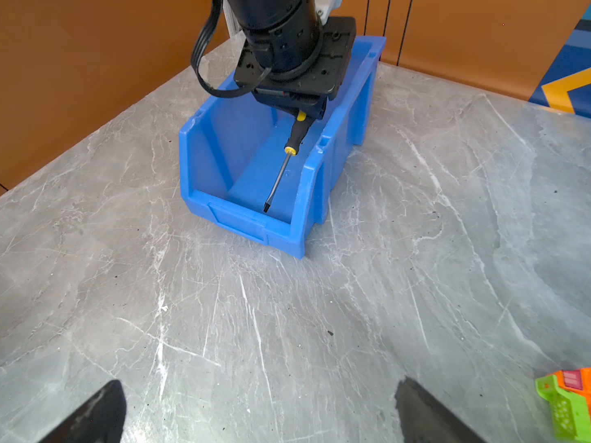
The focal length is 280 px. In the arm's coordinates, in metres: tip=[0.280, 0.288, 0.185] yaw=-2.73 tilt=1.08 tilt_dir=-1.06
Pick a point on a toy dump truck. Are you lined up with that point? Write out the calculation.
Toy dump truck: pixel (576, 406)
Where the gripper would land if lowered vertically: (295, 419)
Gap right in the picture: about 0.194 m
Gap up in the picture: about 0.002 m
Picture right, in the arm's axes = (cos(yaw), sin(yaw)) = (cos(-2.73), sin(-2.73)) = (-0.916, -0.400)
Picture up, in the arm's axes = (-sin(yaw), cos(yaw)) = (0.400, -0.916)
Move = gap right * picture right + gap up * picture up = 0.194 * (-0.916, -0.400) + 0.002 * (0.400, -0.916) = (-0.177, -0.079) m
New position = tip + move = (0.280, 0.288) + (-0.177, -0.079) = (0.103, 0.209) m
Distance to move = sqrt((-0.177)^2 + (-0.079)^2) = 0.194 m
Lined up (within 0.02 m)? 0.194 >= 0.02, so no
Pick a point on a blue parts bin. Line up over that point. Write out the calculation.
Blue parts bin: pixel (238, 220)
Where the gripper would land if lowered vertically: (295, 419)
Gap right in the picture: about -0.043 m
Gap up in the picture: about 0.168 m
Picture right, in the arm's axes = (cos(yaw), sin(yaw)) = (cos(-2.73), sin(-2.73)) = (-0.916, -0.400)
Picture up, in the arm's axes = (-sin(yaw), cos(yaw)) = (0.400, -0.916)
Move = gap right * picture right + gap up * picture up = -0.043 * (-0.916, -0.400) + 0.168 * (0.400, -0.916) = (0.107, -0.137) m
New position = tip + move = (0.280, 0.288) + (0.107, -0.137) = (0.387, 0.151) m
Distance to move = sqrt(0.107^2 + (-0.137)^2) = 0.174 m
Lined up already (within 0.02 m)? 0.174 >= 0.02, so no
